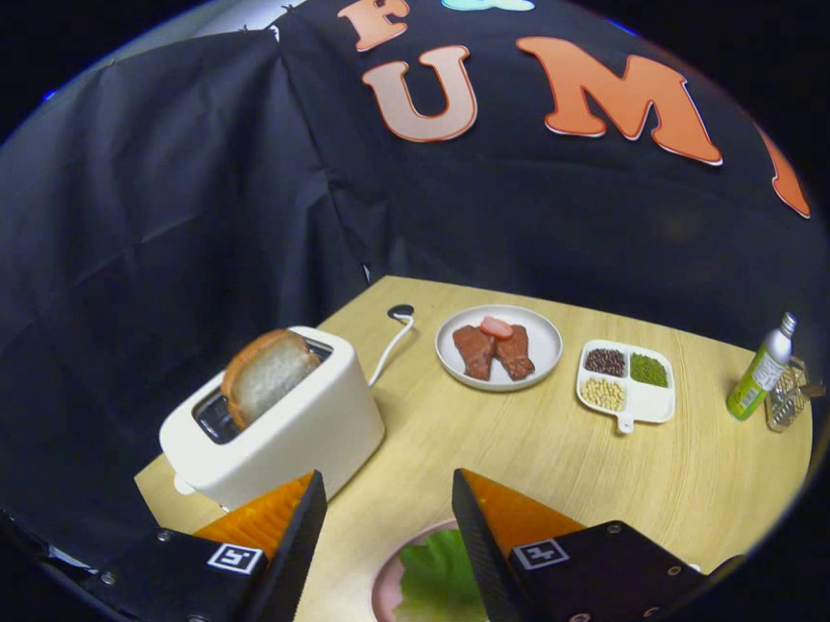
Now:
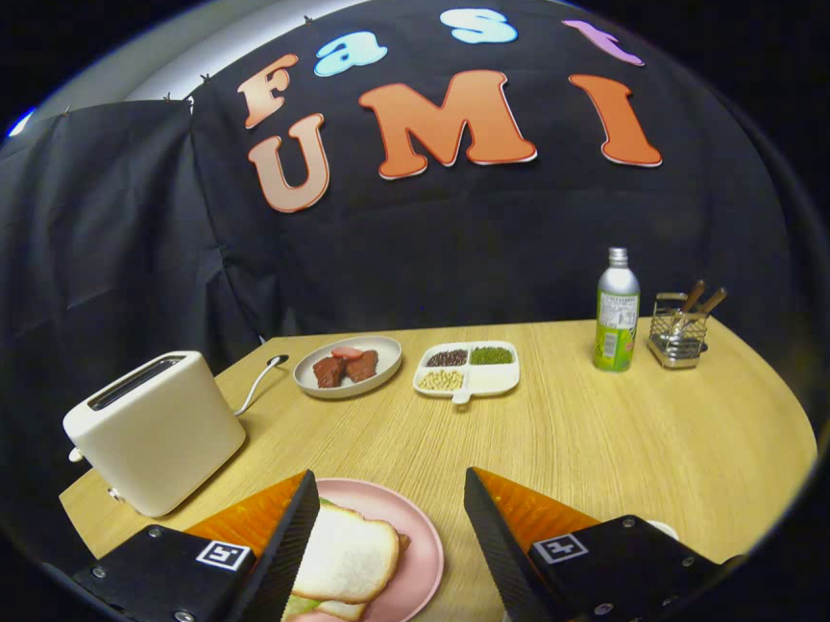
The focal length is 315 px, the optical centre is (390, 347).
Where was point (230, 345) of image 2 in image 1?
[330, 272]
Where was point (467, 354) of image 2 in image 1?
[625, 361]
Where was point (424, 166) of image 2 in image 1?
[601, 131]
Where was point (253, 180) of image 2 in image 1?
[368, 103]
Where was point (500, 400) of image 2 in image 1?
[652, 429]
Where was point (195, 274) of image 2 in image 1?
[294, 197]
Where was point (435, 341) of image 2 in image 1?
[589, 331]
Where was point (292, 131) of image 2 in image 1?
[424, 59]
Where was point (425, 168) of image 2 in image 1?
[602, 133]
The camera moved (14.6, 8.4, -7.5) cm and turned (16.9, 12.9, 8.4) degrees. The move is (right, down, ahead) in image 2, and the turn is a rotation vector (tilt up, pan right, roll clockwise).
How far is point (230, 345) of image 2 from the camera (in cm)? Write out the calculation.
Same point in image 1: (330, 272)
Lens distortion: too large to triangulate
Depth by eye ≈ 108.6 cm
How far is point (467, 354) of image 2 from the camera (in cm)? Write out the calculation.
Same point in image 1: (625, 361)
Lens distortion: too large to triangulate
Depth by eye ≈ 51.1 cm
